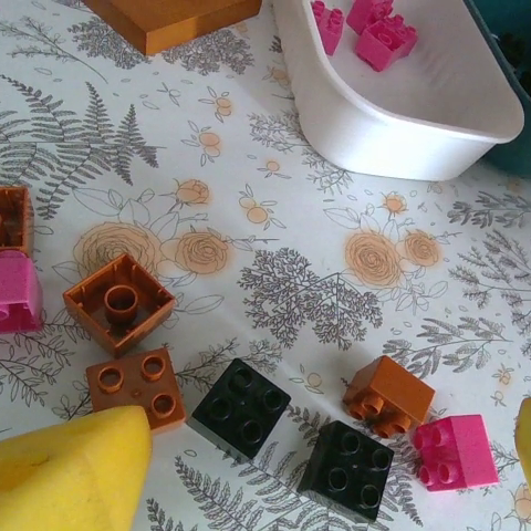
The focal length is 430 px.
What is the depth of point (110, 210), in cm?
22.4
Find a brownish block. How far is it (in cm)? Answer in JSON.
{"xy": [155, 27], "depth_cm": 27.8}
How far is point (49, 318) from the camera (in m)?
0.189
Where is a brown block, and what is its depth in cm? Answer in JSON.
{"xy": [385, 395], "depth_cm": 19.8}
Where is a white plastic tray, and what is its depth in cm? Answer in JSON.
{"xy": [455, 80], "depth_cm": 36.6}
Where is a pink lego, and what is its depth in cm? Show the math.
Position in the image: (451, 445)
Edge pixels: (422, 458), (489, 447)
Size in pixels = sqrt((489 - 422)**2 + (458 - 447)**2) = 68 px
Real size ~ 3.4 cm
Distance from the camera = focal length * real size / size in pixels = 430 * 3.4 / 68 = 21.5 cm
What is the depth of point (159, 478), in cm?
17.6
